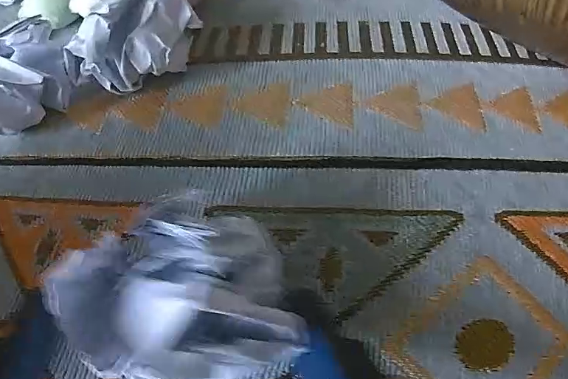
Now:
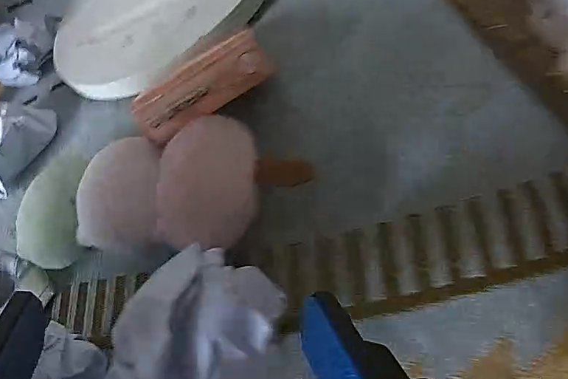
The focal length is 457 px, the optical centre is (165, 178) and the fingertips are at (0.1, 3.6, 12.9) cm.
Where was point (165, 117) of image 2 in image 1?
out of view
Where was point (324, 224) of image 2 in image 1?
[239, 18]
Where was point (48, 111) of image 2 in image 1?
out of view
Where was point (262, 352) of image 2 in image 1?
[181, 33]
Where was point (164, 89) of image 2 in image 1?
out of view
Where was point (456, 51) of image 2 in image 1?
out of view
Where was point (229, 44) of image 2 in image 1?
out of view
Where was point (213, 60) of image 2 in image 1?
out of view
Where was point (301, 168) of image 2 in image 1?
out of view
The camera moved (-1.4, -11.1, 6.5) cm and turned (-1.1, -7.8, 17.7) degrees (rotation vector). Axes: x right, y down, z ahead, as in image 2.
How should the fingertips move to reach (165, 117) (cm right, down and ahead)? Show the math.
Same point in image 1: out of view, so can't triangulate
Depth by eye ~ 17.0 cm
Right of the camera = (x - centre x) * depth / focal length = (165 - 165) * 17.0 / 457 = 0.0 cm
Down from the camera = (y - centre y) * depth / focal length = (117 - 178) * 17.0 / 457 = -2.3 cm
From the fingertips = (right, down, depth) - fingertips = (0.0, -2.3, 17.0) - (0.1, 3.6, 12.9) = (-0.1, -5.9, 4.1) cm
Between the fingers? no
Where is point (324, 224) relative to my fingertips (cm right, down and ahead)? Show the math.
Same point in image 1: (239, 18)
Lens distortion: small
With the camera's turn undone = (239, 18) rotated by (1.1, 7.8, -17.7) degrees = (248, -21)
Parallax in y = -21 - 224 = -245 px
Pixels from centre = -21 - 178 = -199 px
Depth = (focal length * move down - pixels from centre * move ahead) / parallax = (457 * (-11.1) - (-199) * 6.5) / (-245) = (-5072.7 - (-1293.5)) / (-245) = -3779.2 / (-245) = 15.4 cm
Right of the camera ~ 5.6 cm
Down from the camera ~ 1.6 cm
From the fingertips = (right, down, depth) - fingertips = (5.6, 1.6, 15.4) - (0.1, 3.6, 12.9) = (5.5, -2.0, 2.5) cm
Between the fingers? no
